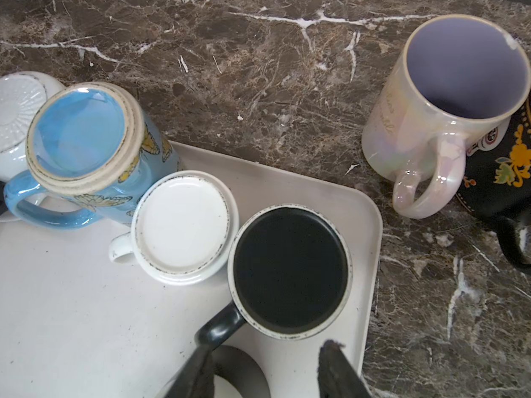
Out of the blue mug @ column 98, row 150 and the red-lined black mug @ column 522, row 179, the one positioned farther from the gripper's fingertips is the red-lined black mug.
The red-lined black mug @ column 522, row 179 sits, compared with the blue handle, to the right in the photo.
